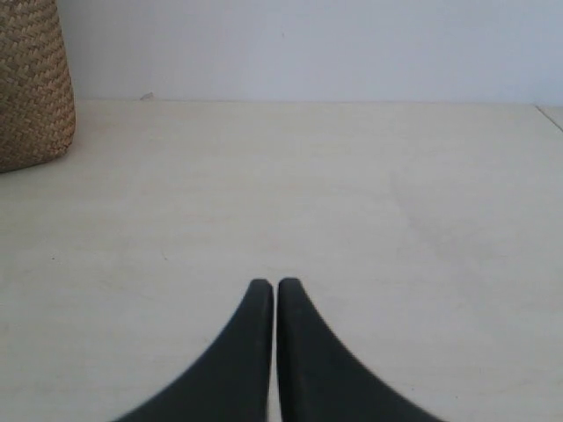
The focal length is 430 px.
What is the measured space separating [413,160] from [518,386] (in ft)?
0.972

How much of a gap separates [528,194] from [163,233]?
38.1 centimetres

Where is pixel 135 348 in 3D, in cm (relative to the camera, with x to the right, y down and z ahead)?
(-10.1, 11.0, 30.7)

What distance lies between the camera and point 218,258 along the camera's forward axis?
0.384m

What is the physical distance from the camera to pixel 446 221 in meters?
0.427

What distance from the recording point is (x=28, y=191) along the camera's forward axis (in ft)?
1.552

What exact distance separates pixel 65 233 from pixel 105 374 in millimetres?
171

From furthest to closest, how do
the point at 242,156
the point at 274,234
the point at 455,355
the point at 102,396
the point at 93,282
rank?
1. the point at 242,156
2. the point at 274,234
3. the point at 93,282
4. the point at 455,355
5. the point at 102,396

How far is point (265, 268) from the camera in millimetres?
373

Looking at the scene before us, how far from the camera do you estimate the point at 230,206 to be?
45.0 centimetres

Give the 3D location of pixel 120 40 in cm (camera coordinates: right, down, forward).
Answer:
(-23.3, -21.9, 63.5)

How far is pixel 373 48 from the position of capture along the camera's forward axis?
63.0cm

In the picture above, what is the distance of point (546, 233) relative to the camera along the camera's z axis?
41.2cm

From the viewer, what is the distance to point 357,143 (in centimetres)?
56.4

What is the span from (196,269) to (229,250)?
0.117 feet

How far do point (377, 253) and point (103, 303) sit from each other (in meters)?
0.232

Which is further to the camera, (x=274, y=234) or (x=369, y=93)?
(x=369, y=93)

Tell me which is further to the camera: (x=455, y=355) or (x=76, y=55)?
(x=76, y=55)

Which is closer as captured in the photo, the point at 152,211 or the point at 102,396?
the point at 102,396

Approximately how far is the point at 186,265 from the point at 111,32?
16.52 inches

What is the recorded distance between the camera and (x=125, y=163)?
0.522 meters

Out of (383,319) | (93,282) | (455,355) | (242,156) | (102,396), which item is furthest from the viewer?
(242,156)

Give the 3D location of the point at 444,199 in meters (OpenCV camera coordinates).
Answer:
(0.174, 0.008, 0.460)
